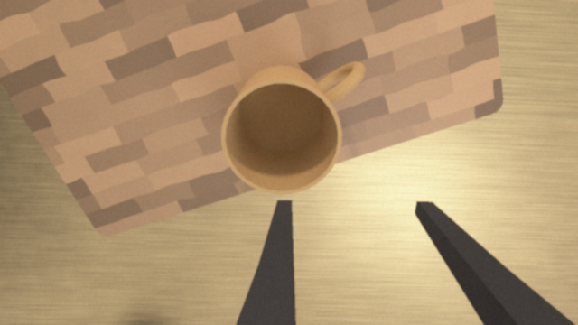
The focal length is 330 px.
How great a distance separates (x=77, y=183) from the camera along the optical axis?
34.7 cm

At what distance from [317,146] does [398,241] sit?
0.551 ft

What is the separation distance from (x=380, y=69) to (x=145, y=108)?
0.23 metres

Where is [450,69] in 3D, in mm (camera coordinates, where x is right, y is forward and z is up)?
(151, 312, 88)

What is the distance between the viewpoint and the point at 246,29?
0.30m

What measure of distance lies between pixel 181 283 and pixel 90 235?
0.11 m

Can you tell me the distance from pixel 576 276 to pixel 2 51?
66.2cm

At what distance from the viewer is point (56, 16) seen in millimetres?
289

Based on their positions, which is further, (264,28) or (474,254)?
(264,28)

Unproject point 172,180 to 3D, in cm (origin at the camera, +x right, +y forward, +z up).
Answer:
(-12.2, 34.7, -1.8)

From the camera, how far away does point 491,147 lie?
343 millimetres

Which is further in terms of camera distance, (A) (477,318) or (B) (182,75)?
(A) (477,318)

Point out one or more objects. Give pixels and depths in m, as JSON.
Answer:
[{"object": "mug", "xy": [286, 127], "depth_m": 0.325}]

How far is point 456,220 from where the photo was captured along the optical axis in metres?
0.38

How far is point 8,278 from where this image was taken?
0.39 meters

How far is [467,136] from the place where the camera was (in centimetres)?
33.8

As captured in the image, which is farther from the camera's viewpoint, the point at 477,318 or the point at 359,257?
the point at 477,318

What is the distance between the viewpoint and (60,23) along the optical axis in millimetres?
291
